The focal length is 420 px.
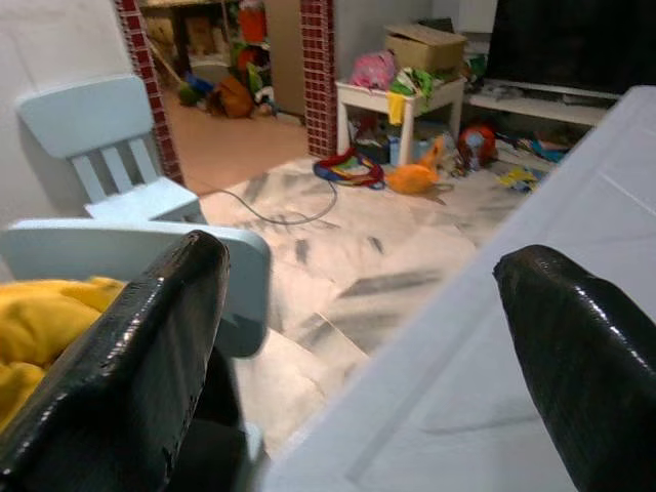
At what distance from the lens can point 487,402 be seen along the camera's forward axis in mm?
174

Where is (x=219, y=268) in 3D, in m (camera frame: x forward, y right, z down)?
(0.095, -0.024, 0.006)

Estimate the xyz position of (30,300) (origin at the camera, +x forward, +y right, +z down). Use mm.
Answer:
(338, -239, 46)

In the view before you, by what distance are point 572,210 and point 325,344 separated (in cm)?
91.5

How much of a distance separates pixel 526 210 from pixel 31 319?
0.389 metres

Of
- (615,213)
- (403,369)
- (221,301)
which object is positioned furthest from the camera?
(615,213)

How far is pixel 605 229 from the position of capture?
11.04 inches

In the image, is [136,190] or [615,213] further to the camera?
[136,190]

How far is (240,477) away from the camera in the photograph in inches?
12.32

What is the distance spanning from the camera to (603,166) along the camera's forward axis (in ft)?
1.213

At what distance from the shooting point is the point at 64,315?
340 mm

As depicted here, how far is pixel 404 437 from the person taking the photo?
166mm

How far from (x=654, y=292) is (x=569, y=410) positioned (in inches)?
7.78

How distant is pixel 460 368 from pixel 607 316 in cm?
13.2

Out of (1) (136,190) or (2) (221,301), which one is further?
(1) (136,190)

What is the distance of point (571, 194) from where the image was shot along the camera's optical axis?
12.84 inches

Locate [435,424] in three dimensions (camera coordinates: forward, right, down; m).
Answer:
(0.169, 0.044, 0.074)

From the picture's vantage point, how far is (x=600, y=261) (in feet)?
0.815

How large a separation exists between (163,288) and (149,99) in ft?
4.912

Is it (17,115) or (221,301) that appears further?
(17,115)

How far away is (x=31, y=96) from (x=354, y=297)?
108.8 cm

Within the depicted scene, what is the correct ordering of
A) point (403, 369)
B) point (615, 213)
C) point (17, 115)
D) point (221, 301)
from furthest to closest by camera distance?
point (17, 115), point (615, 213), point (403, 369), point (221, 301)

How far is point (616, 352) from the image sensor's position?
0.065 m
